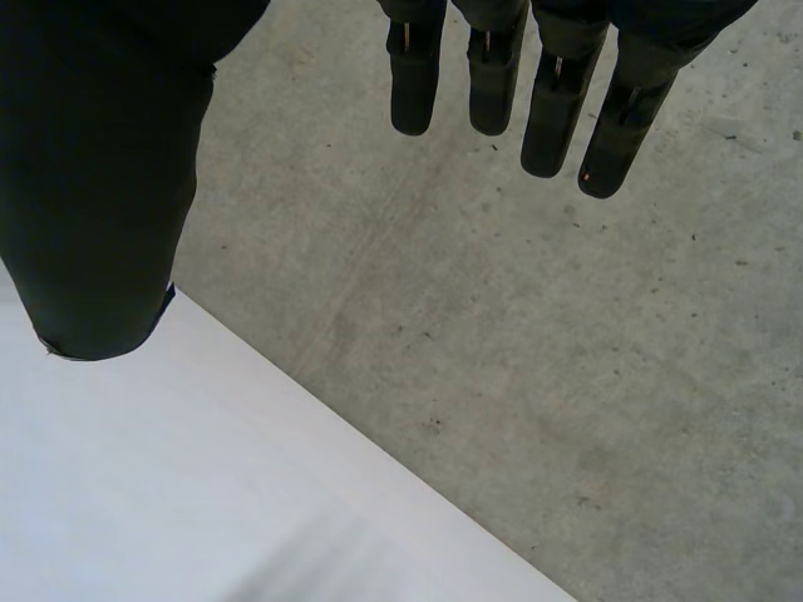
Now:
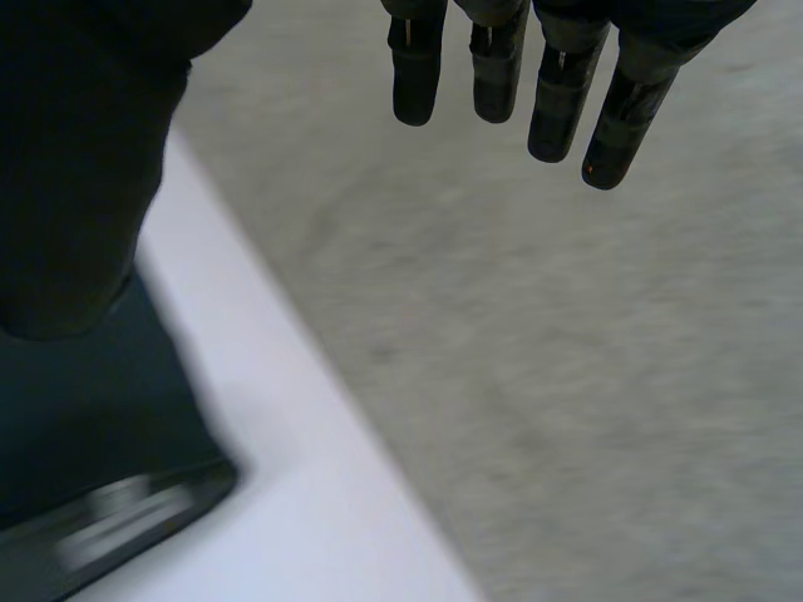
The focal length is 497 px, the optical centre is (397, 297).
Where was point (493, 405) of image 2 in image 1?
[551, 436]
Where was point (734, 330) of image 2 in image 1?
[733, 292]
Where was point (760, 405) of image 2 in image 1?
[787, 349]
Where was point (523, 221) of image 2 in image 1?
[513, 265]
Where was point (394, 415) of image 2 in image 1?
[466, 477]
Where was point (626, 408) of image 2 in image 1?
[670, 395]
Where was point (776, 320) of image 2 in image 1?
[764, 270]
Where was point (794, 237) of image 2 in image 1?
[747, 196]
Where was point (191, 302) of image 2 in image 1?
[258, 439]
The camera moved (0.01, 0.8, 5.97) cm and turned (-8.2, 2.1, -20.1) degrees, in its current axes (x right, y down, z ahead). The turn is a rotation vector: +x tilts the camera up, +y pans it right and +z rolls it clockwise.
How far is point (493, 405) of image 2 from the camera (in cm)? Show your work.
In image 1: (551, 436)
Lens distortion: small
With the camera's turn undone = (551, 436) rotated by (8.2, -2.1, 20.1) degrees = (484, 401)
Disparity in x = 484 - 493 = -9 px, too small to triangulate
Estimated depth: about 58.9 cm
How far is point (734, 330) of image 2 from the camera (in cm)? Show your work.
In image 1: (733, 292)
Lens distortion: small
With the camera's turn undone = (733, 292) rotated by (8.2, -2.1, 20.1) degrees = (700, 333)
Disparity in x = 700 - 734 = -34 px
Pixels from centre = 700 - 397 = 303 px
Depth = (focal length * move right - pixels from centre * move ahead) / disparity = (497 * 0.01 - 303 * 5.97) / (-34) = (4.97 - 1808.91) / (-34) = -1803.94 / (-34) = 53.1 cm
